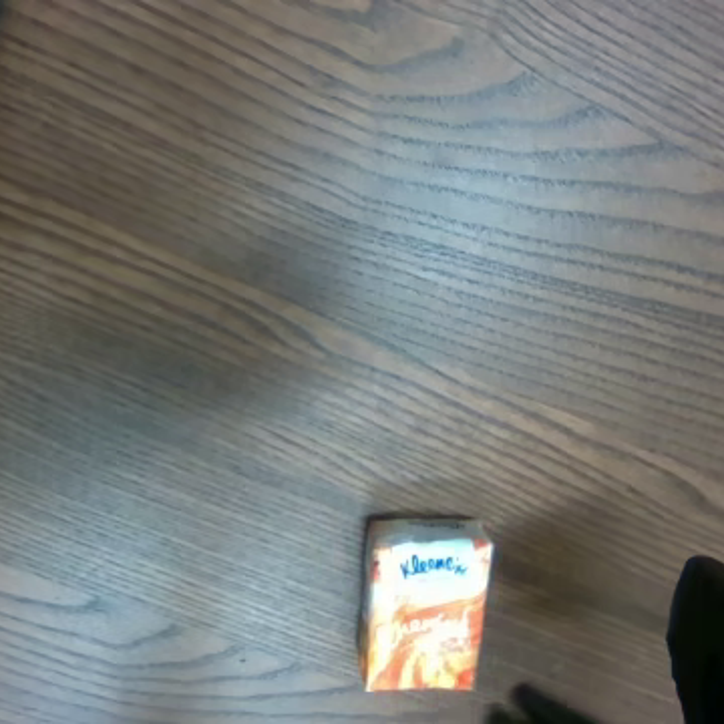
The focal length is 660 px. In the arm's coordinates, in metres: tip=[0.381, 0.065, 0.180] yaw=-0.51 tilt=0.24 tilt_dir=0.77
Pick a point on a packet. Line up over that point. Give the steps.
Packet: pixel (427, 552)
Spot straight below the gripper: (279, 346)
Error right in the picture ~ 0.062 m
Error up in the picture ~ -0.086 m
Picture right, in the arm's axes = (cos(yaw), sin(yaw)) = (cos(-0.51), sin(-0.51)) = (0.873, -0.488)
Picture up, in the arm's axes = (-sin(yaw), cos(yaw)) = (0.488, 0.873)
Move = error right * picture right + error up * picture up = 0.062 * (0.873, -0.488) + (-0.086) * (0.488, 0.873) = (0.012, -0.105) m
New position = tip + move = (0.381, 0.065) + (0.012, -0.105) = (0.393, -0.040) m
Distance to move = sqrt(0.012**2 + (-0.105)**2) = 0.106 m
Lined up to begin with (within 0.02 m)? 0.106 >= 0.02, so no
